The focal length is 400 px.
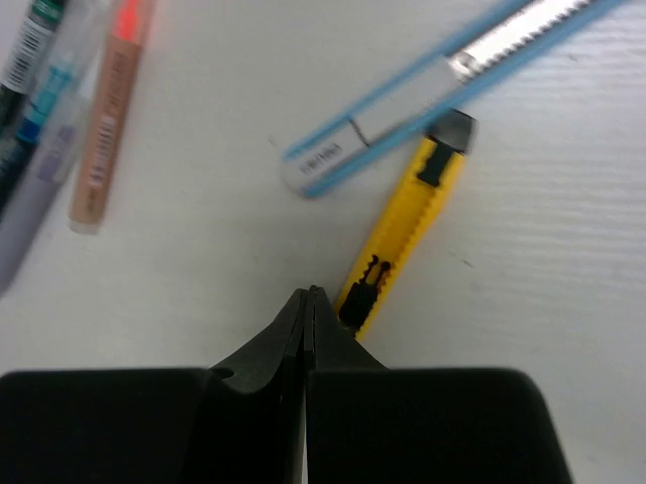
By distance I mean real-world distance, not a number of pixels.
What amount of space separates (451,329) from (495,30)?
0.095 meters

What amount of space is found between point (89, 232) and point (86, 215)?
14 mm

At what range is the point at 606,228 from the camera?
0.120 meters

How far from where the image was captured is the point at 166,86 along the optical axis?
0.151 metres

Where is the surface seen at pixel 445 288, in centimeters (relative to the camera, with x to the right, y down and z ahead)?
(4.2, 1.5, 13.7)

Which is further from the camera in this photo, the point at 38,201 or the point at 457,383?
the point at 38,201

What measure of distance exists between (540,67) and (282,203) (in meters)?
0.093

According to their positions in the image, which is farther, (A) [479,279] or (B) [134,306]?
(B) [134,306]

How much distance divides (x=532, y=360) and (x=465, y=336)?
2.3 cm

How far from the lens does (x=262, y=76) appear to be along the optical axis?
0.140 meters

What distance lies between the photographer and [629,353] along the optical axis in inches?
4.93

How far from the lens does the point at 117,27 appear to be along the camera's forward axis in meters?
0.143

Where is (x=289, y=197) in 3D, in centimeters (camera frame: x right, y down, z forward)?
(-1.3, -1.7, 14.7)

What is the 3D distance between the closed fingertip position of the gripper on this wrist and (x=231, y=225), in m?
0.042

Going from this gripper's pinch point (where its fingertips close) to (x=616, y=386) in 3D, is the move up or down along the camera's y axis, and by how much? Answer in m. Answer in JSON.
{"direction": "down", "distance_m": 0.027}

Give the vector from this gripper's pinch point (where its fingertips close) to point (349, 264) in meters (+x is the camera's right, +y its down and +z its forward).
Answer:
(0.014, -0.012, -0.004)

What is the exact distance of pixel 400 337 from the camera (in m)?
0.146

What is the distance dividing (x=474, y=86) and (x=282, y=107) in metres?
0.064

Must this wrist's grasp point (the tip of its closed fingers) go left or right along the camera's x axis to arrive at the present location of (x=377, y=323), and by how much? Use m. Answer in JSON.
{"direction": "right", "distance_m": 0.024}

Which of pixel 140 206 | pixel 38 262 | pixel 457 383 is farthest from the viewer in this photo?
pixel 38 262

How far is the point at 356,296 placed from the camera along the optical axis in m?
0.142

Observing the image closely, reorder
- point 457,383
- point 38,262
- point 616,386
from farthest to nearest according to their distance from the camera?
point 38,262, point 616,386, point 457,383

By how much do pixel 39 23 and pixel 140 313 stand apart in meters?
0.122

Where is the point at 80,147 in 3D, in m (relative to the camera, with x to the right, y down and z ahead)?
(-0.103, -0.041, 0.166)

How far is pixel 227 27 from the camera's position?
14.0cm

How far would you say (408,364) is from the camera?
0.147m

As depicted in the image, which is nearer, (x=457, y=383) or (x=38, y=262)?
(x=457, y=383)
